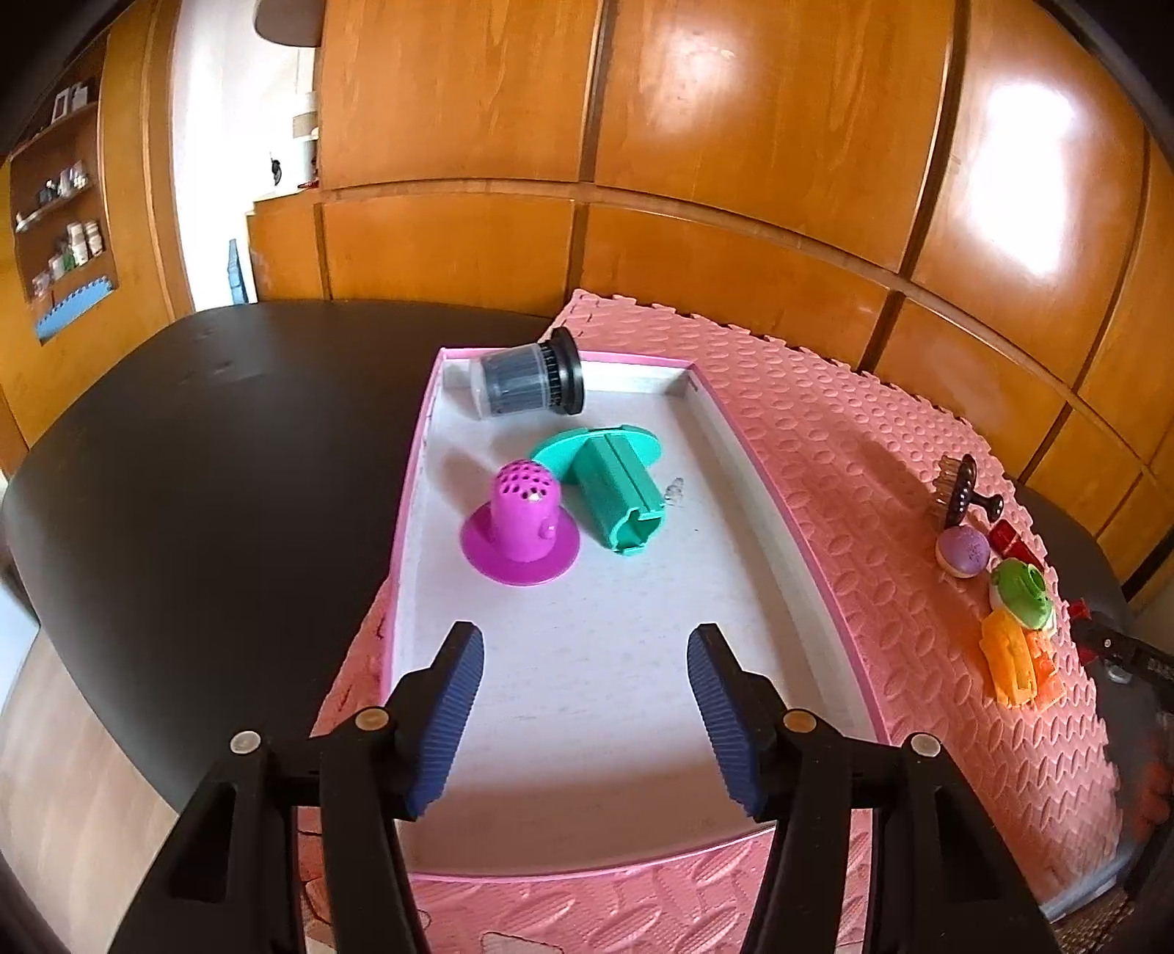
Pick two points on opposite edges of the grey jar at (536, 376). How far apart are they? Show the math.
Actual size ≈ 6.5 cm
Edges: (472, 387), (581, 369)
Size in the image = √((581 - 472)² + (387 - 369)²) = 110 px
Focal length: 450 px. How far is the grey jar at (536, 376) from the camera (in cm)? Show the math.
Depth = focal length · actual size / size in the image = 450 · 6.5 / 110 = 26.6 cm
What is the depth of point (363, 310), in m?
0.496
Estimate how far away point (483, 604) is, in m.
0.191
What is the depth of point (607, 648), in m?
0.185
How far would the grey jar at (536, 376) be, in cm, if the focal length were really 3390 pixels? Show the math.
Depth = focal length · actual size / size in the image = 3390 · 6.5 / 110 = 200.3 cm
